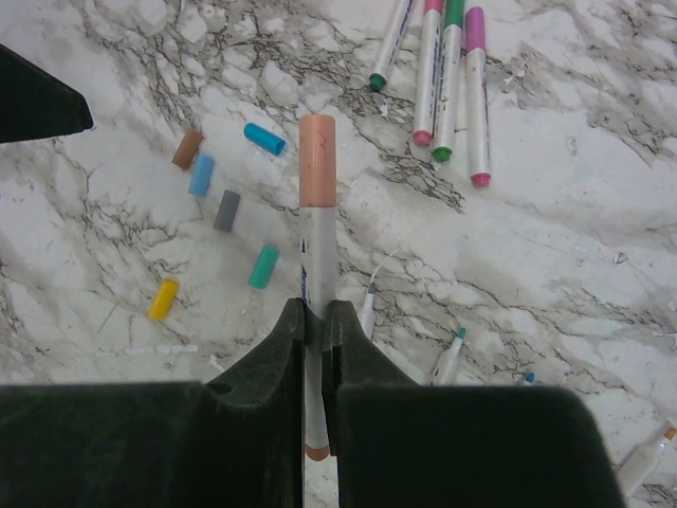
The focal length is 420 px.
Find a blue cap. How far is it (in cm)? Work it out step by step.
Location: (267, 140)
Edges: (244, 128), (283, 149)
Size in the image = √((283 − 244)² + (149 − 128)²) = 44 px
Physical size ≈ 3.4 cm
Depth = focal length × physical size / size in the image = 420 × 3.4 / 44 = 32.5 cm
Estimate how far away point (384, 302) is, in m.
0.290
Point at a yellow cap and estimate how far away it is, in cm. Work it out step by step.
Location: (165, 295)
Edges: (154, 319), (172, 280)
Size in the image = √((172 − 154)² + (319 − 280)²) = 43 px
Physical size ≈ 3.2 cm
Depth = focal length × physical size / size in the image = 420 × 3.2 / 43 = 31.3 cm
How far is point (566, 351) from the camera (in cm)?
26.6
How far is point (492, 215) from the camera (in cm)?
28.0
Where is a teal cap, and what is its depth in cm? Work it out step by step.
Location: (264, 267)
Edges: (256, 286), (272, 246)
Size in the image = √((272 − 256)² + (286 − 246)²) = 43 px
Physical size ≈ 3.1 cm
Depth = focal length × physical size / size in the image = 420 × 3.1 / 43 = 30.3 cm
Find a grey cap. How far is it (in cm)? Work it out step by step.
Location: (229, 205)
Edges: (221, 230), (232, 192)
Size in the image = √((232 − 221)² + (230 − 192)²) = 40 px
Physical size ≈ 3.0 cm
Depth = focal length × physical size / size in the image = 420 × 3.0 / 40 = 31.5 cm
